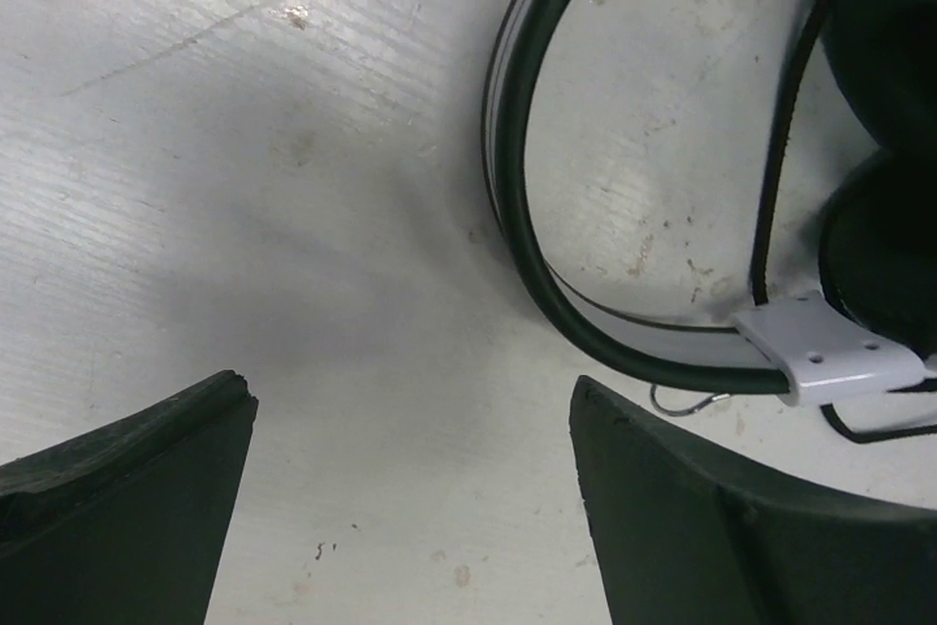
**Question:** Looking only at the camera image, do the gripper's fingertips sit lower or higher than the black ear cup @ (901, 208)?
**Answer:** The gripper's fingertips are lower in the camera image.

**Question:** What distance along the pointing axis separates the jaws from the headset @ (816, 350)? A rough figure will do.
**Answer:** The headset @ (816, 350): 2 cm.

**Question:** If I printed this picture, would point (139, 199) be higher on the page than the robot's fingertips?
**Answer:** Yes.

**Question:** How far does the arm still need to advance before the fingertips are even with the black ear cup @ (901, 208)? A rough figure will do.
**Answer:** Approx. 6 cm.

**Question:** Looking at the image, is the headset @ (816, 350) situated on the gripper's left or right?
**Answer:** Right.

